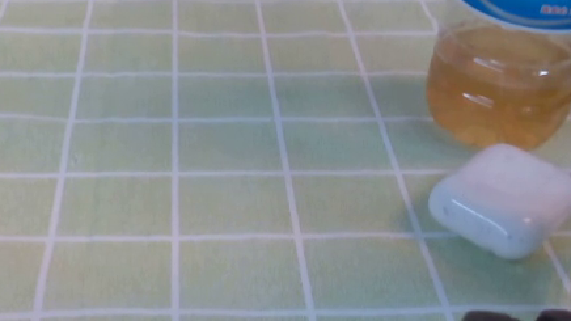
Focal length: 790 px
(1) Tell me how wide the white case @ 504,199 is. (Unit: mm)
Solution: 42
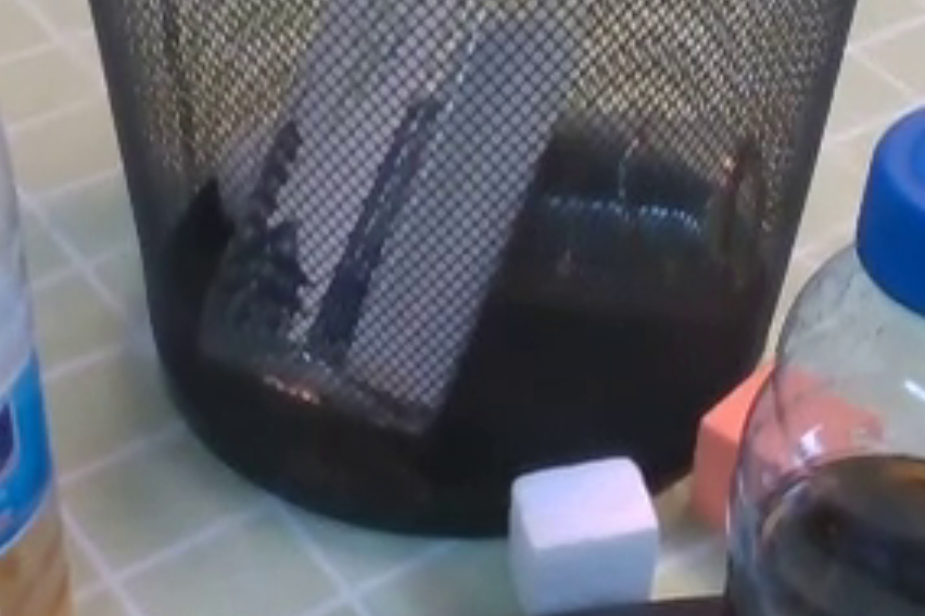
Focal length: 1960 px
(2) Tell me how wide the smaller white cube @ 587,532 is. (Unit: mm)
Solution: 37
